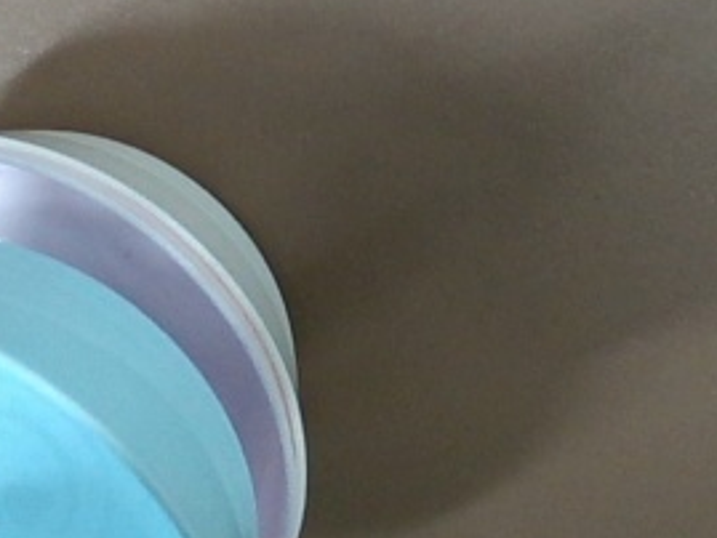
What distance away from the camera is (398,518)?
237 millimetres

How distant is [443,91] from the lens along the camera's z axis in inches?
7.94

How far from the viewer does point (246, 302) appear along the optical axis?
0.650ft

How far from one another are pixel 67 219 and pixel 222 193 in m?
0.033

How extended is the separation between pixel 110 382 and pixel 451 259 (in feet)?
0.309

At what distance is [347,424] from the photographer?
230 mm

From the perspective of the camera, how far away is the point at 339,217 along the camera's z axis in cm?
21.3

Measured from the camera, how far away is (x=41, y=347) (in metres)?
0.133

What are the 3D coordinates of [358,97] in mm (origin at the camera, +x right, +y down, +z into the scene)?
(0, -34, 204)

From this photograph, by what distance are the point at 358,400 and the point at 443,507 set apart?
0.032 m

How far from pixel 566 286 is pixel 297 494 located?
2.71 inches

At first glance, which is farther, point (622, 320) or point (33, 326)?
point (622, 320)

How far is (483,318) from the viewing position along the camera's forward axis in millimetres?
218

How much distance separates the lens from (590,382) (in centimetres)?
22.0

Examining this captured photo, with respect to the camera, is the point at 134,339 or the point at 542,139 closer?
the point at 134,339

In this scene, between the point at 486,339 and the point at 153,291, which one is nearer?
the point at 153,291

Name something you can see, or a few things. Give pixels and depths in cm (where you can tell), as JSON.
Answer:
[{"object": "white bowl", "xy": [187, 214], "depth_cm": 20.4}, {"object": "pink bowl", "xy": [30, 238]}]

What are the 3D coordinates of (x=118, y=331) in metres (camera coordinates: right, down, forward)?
(-0.035, 0.009, 0.148)
